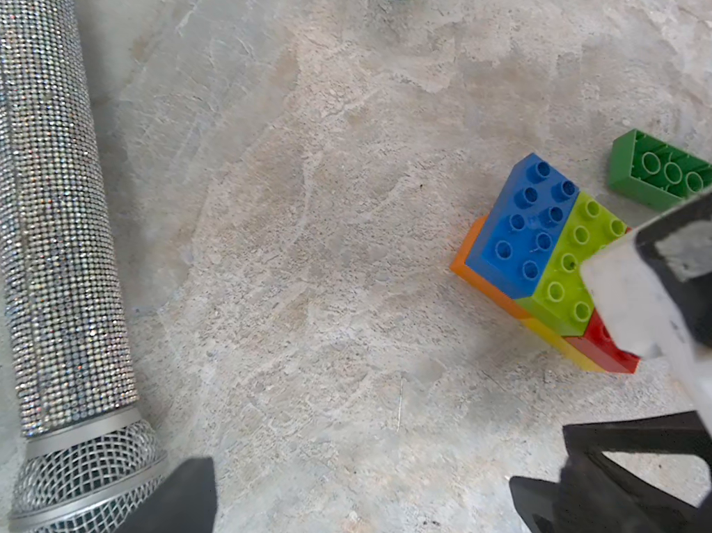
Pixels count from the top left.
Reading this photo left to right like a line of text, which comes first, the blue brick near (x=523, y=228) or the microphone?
The microphone.
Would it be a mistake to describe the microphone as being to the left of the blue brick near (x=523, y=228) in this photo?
No.
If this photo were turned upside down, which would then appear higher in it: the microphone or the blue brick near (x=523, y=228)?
The microphone.
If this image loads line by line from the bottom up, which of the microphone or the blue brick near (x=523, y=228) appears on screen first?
The microphone.
